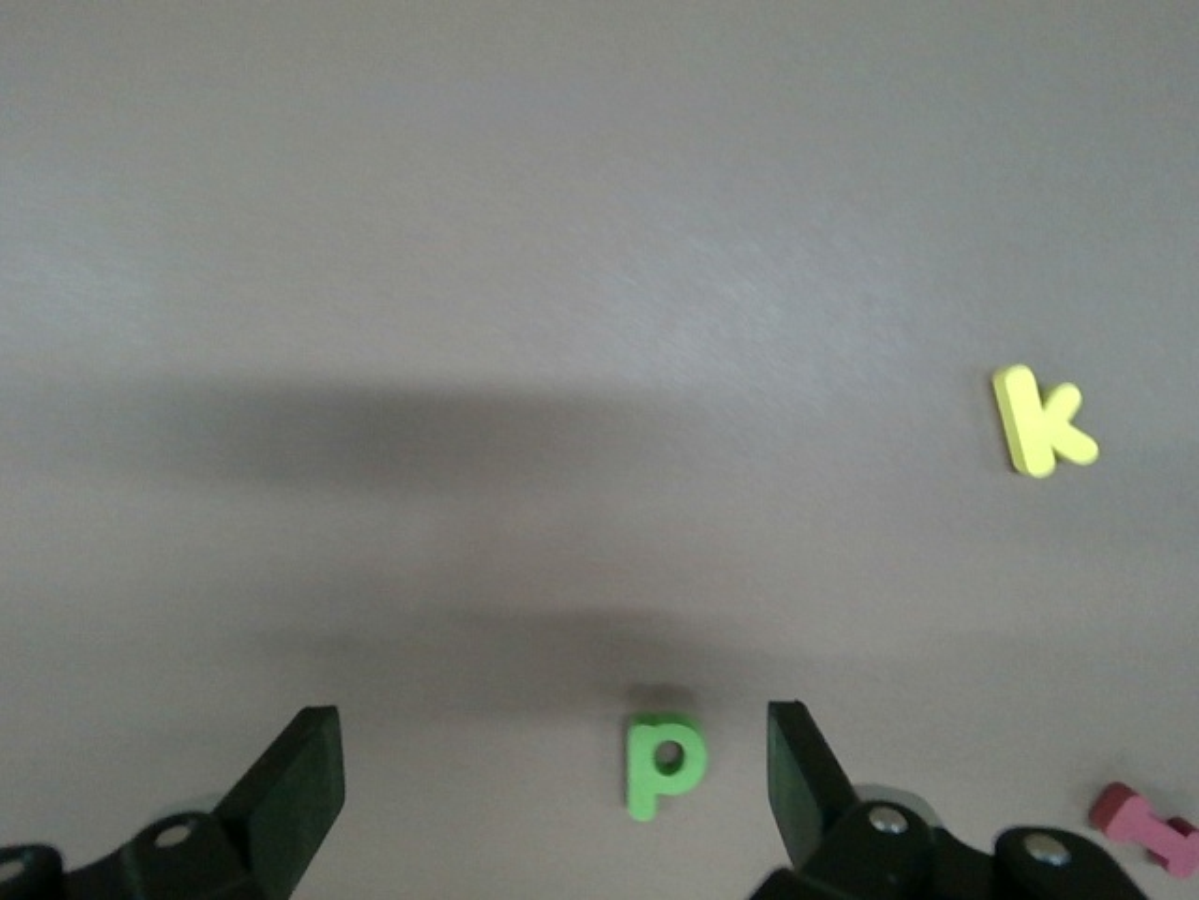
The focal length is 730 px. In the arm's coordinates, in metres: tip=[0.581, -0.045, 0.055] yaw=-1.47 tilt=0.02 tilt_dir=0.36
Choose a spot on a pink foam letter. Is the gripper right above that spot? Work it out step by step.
Pink foam letter: at (1147, 825)
Going straight down, the gripper lands at: (567, 626)
Gap right in the picture ≈ 0.182 m
Gap up in the picture ≈ -0.067 m
Picture right, in the arm's axes = (cos(yaw), sin(yaw)) = (cos(-1.47), sin(-1.47)) = (0.101, -0.995)
Picture up, in the arm's axes = (-sin(yaw), cos(yaw)) = (0.995, 0.101)
Move = gap right × picture right + gap up × picture up = 0.182 × (0.101, -0.995) + (-0.067) × (0.995, 0.101) = (-0.048, -0.188) m
Goal = tip + move = (0.581, -0.045) + (-0.048, -0.188) = (0.533, -0.233) m
Length of the move = √((-0.048)² + (-0.188)²) = 0.194 m
Lined up (within 0.02 m)? 0.194 ≥ 0.02, so no
